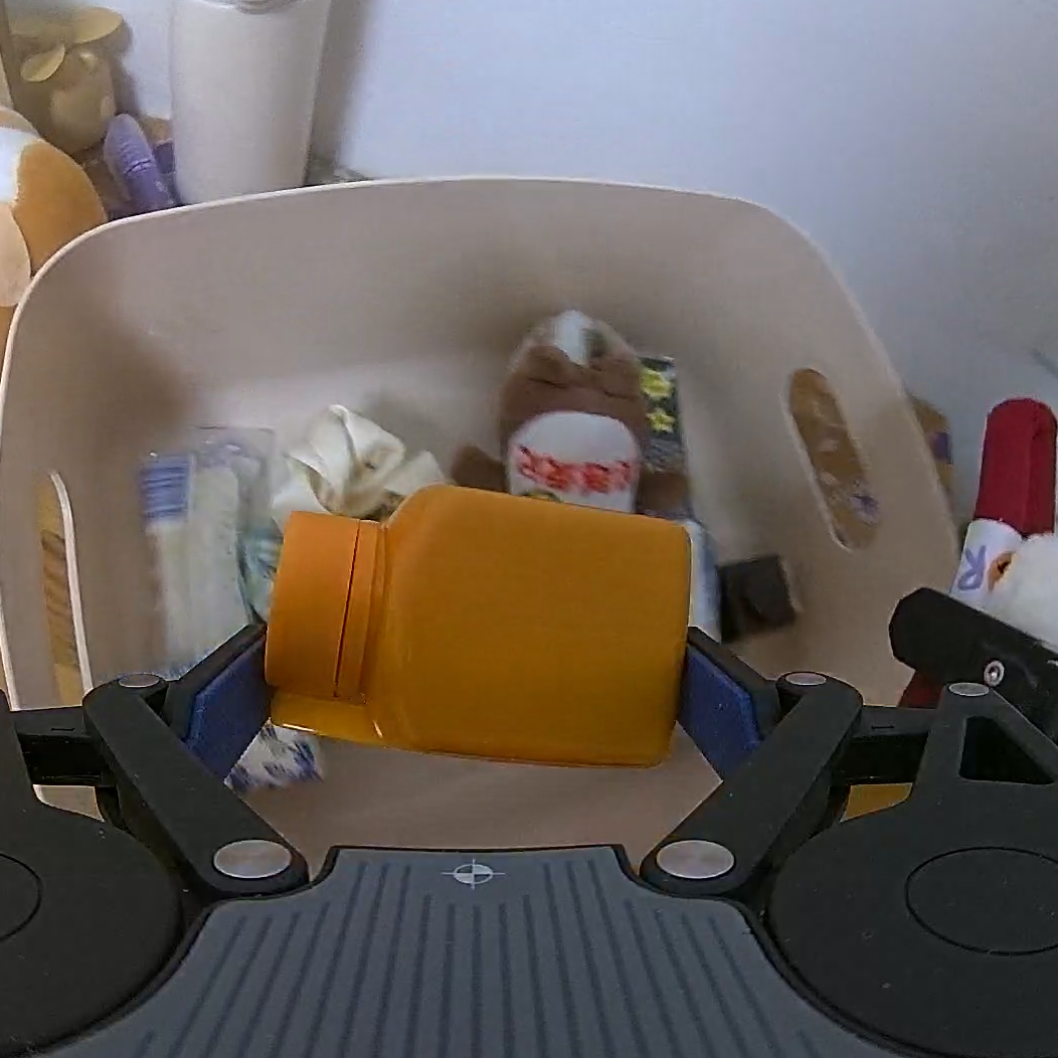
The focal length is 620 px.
The orange bottle at x=502, y=627 measures 2.1 inches across.
The distance from the camera to the orange bottle at x=502, y=627 is 4.5 inches.
